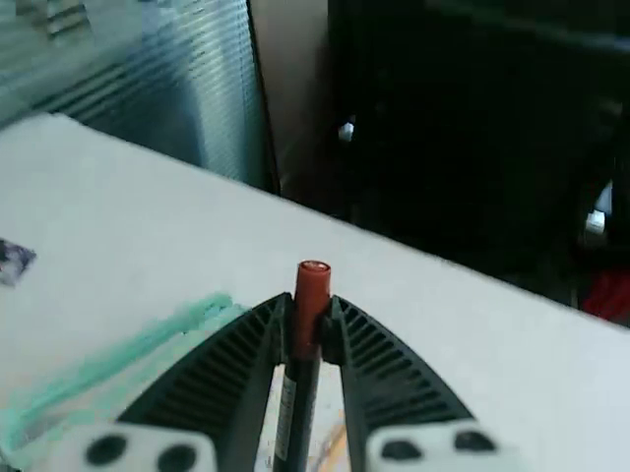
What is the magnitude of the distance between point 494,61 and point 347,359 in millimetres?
666

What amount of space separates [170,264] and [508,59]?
1.789 ft

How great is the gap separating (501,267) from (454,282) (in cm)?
42.3

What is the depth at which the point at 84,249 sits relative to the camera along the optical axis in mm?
527

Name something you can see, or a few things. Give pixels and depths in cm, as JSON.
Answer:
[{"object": "pen", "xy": [307, 315], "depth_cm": 13.2}]

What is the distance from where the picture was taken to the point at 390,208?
93.5 centimetres

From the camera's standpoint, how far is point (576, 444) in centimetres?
42.2

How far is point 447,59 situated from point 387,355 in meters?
0.679

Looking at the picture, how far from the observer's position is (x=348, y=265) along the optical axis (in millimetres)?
547

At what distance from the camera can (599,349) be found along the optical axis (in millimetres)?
499

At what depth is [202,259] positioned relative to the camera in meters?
0.531

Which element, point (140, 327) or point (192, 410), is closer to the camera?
point (192, 410)

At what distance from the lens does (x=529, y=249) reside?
2.841 feet

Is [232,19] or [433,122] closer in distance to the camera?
[433,122]

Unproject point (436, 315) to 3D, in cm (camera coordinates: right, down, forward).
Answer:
(12.8, 9.1, 50.9)

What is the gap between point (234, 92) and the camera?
1.210 m

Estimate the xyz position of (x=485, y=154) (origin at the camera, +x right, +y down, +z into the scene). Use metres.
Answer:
(0.281, -0.143, 0.779)

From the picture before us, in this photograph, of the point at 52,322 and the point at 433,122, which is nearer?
the point at 52,322
